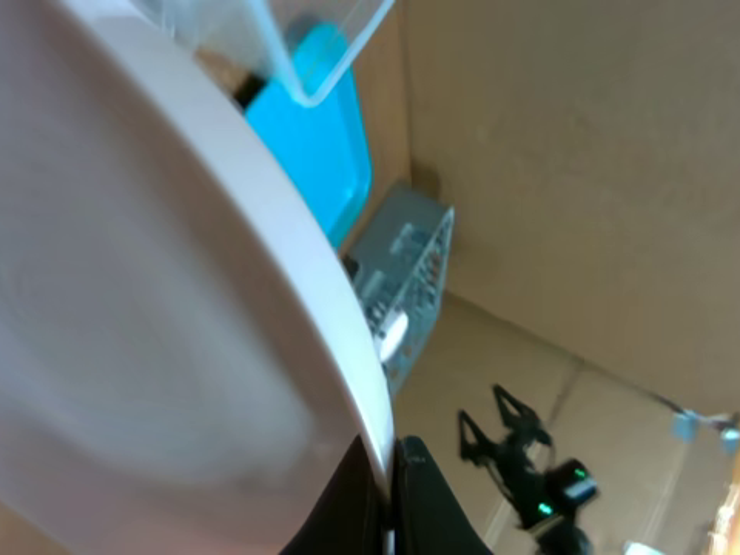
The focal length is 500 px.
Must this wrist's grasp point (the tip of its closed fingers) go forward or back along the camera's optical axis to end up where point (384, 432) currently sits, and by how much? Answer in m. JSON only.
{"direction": "back", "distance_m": 0.019}

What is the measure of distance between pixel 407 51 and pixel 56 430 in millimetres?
590

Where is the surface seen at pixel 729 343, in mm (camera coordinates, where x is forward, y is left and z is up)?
(789, -588, -107)

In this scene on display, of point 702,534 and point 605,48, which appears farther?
point 702,534

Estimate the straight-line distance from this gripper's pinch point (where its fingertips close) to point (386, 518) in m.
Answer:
0.021

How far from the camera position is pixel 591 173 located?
0.630m

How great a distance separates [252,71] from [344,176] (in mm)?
245

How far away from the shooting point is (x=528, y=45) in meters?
0.520

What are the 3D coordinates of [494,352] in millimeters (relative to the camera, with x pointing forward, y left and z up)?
(1292, -323, -194)

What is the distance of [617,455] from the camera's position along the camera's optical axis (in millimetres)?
1203

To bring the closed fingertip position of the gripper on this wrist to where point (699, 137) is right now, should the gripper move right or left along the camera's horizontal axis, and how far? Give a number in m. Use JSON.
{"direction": "right", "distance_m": 0.336}

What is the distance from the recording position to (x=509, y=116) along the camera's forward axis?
62.5 cm

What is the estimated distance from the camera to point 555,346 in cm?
124.9

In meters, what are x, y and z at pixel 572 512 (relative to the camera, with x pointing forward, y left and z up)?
(0.759, -0.314, -0.364)

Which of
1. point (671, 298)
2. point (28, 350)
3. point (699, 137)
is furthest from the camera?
point (671, 298)

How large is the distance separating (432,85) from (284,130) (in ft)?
0.910

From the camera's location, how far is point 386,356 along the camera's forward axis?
0.919 meters

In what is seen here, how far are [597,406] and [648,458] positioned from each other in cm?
16.9

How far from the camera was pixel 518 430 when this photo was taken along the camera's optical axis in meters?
0.782

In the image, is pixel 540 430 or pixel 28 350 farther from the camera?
pixel 540 430

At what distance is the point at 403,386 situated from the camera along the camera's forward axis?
1277 millimetres

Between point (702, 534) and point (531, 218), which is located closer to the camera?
point (531, 218)

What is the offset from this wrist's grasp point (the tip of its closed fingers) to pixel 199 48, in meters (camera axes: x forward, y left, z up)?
(0.237, 0.114, 0.184)

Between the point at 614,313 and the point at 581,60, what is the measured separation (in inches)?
22.25

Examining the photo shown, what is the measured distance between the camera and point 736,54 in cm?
41.1

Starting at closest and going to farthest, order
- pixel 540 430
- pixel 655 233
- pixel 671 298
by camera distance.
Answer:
1. pixel 655 233
2. pixel 671 298
3. pixel 540 430

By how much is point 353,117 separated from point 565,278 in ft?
1.789
